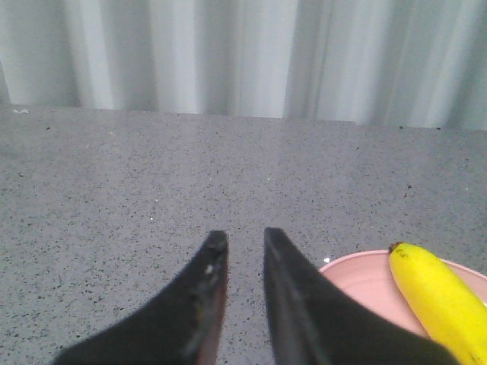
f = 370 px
Would the banana survive a crop that discards the right half of the image?
no
For a grab at the centre of this view, which way would the grab be too far relative to the banana, left or right?
left
